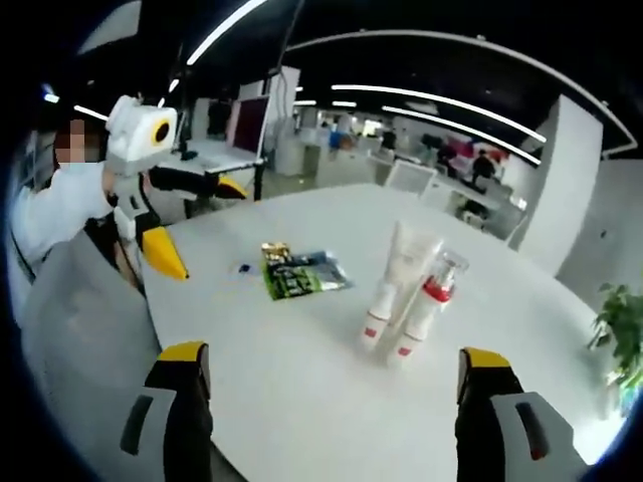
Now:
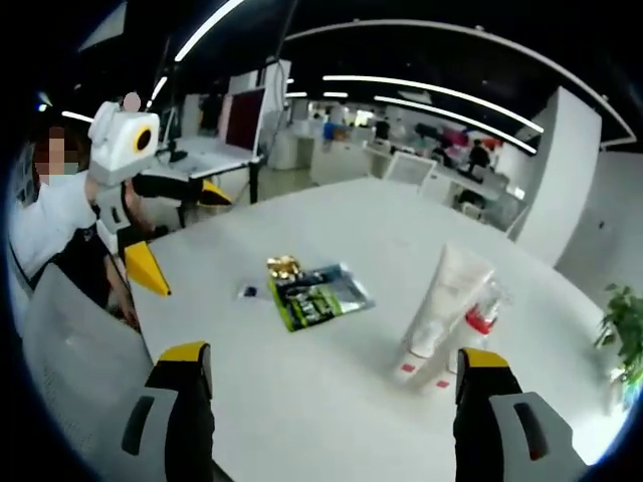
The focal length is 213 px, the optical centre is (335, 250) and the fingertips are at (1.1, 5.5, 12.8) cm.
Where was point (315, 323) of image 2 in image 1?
[296, 295]
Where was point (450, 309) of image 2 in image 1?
[407, 278]
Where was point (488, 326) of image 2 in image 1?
[446, 295]
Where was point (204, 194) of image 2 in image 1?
[219, 187]
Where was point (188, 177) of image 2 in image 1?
[204, 171]
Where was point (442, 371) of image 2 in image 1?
[401, 336]
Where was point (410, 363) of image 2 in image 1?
[371, 326]
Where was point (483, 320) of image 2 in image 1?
[440, 289]
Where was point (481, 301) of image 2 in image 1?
[436, 270]
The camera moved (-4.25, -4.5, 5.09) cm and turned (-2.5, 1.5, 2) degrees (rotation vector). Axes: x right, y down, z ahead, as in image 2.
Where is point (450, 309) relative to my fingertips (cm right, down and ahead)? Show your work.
Same point in image 1: (407, 278)
Lens distortion: too large to triangulate
Depth by eye ≈ 20.4 cm
Right of the camera ≈ 12.7 cm
Down from the camera ≈ 6.5 cm
From the fingertips = (right, down, depth) - fingertips = (12.7, 6.5, 20.4) - (1.1, 5.5, 12.8) = (11.6, 1.0, 7.6) cm
Between the fingers? no
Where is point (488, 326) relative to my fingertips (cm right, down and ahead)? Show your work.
Same point in image 1: (446, 295)
Lens distortion: too large to triangulate
Depth by eye ≈ 17.6 cm
Right of the camera ≈ 16.6 cm
Down from the camera ≈ 8.2 cm
From the fingertips = (right, down, depth) - fingertips = (16.6, 8.2, 17.6) - (1.1, 5.5, 12.8) = (15.5, 2.7, 4.8) cm
Between the fingers? no
